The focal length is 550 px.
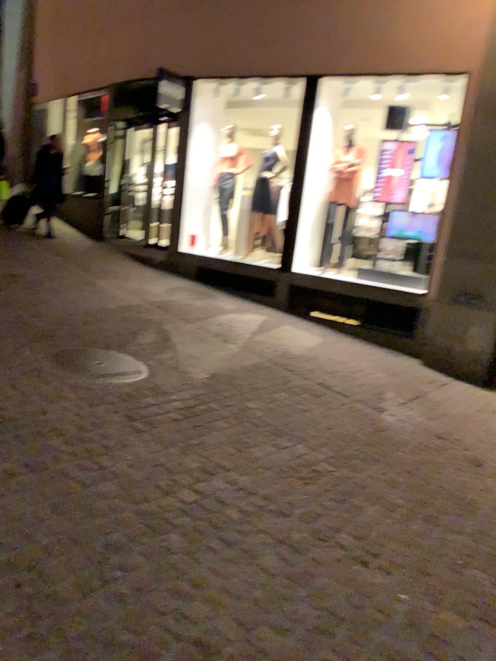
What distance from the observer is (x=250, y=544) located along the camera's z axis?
224 cm

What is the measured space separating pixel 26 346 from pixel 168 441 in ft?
5.02

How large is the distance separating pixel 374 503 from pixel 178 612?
56.8 inches

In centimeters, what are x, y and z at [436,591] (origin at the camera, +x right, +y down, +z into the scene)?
(78, 111, 226)

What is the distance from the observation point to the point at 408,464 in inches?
140

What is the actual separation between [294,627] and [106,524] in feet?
2.63

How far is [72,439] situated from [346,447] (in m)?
1.76

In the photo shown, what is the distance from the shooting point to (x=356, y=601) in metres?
2.06

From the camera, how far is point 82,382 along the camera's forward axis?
138 inches

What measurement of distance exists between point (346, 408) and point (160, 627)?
2.91m

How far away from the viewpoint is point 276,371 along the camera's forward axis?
487 centimetres

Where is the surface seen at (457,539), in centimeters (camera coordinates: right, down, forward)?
(106, 109, 275)

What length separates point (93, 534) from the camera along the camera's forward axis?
205cm

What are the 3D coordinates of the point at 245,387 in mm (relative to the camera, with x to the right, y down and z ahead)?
(-13, 500, 4258)

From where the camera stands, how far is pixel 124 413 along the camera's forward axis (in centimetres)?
322

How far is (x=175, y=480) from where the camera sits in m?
2.60

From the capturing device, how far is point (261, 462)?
305cm

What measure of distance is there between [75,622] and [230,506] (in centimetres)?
97
